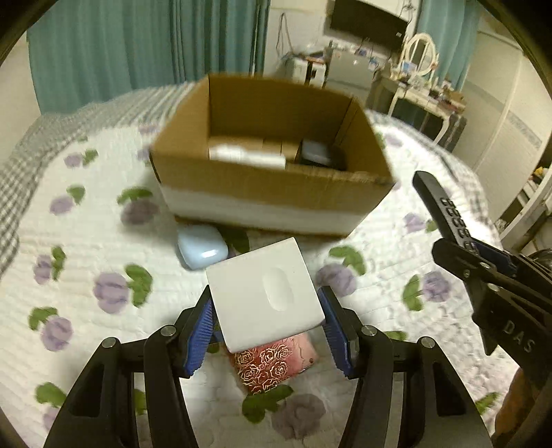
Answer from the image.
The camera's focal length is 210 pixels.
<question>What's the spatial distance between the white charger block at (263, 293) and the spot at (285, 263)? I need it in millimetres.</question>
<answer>about 18 mm</answer>
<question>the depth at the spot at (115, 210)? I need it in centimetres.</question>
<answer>about 22.0 cm</answer>
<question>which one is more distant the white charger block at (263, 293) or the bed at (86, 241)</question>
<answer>the bed</answer>
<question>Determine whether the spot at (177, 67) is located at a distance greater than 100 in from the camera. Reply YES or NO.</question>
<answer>NO</answer>
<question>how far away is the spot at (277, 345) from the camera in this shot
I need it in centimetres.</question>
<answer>about 16.3 cm</answer>
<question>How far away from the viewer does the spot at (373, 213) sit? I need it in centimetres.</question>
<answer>about 28.1 cm</answer>
